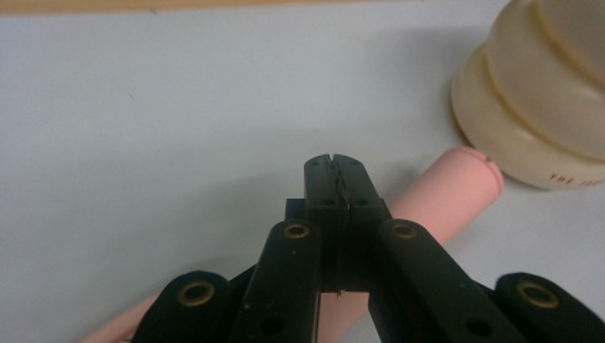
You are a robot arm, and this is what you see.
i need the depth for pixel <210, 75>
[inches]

roughly 6.9 inches

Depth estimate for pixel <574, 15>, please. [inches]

roughly 4.5 inches

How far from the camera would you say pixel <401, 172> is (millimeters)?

roughly 165 millimeters

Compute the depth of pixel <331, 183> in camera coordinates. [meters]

roughly 0.091 meters

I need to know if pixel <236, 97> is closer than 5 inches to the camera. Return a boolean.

false

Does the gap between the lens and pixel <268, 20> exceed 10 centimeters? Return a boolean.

true

